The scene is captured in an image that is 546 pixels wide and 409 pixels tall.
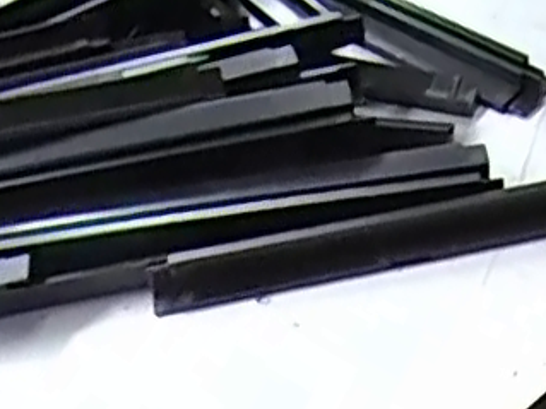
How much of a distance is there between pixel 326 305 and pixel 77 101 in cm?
13.5

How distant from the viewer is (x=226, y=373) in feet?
1.309

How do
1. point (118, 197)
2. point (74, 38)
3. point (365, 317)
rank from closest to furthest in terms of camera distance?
point (365, 317)
point (118, 197)
point (74, 38)

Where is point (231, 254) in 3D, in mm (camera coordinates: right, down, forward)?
(-16, 20, 411)

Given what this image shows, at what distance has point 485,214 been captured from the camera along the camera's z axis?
398 mm

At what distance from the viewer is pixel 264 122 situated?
425mm

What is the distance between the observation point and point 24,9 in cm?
49.7

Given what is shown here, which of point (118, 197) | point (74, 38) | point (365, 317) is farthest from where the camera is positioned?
point (74, 38)

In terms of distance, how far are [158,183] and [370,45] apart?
0.136 metres

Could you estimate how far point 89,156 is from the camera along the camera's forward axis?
0.433m

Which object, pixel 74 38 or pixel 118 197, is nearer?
pixel 118 197

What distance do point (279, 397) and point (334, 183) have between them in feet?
0.302

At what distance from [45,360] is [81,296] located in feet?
0.094

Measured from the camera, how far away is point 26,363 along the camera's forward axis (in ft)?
1.374

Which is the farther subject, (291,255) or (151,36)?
(151,36)

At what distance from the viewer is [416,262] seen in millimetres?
407

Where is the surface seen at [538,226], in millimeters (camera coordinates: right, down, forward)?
(109, 9, 403)

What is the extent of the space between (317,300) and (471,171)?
0.083m

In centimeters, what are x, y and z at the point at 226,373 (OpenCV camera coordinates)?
(-1.8, 6.7, 39.9)

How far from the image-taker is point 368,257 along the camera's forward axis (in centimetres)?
40.6

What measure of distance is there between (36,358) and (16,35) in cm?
15.9

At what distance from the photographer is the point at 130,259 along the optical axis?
16.55 inches

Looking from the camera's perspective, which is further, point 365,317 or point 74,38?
point 74,38
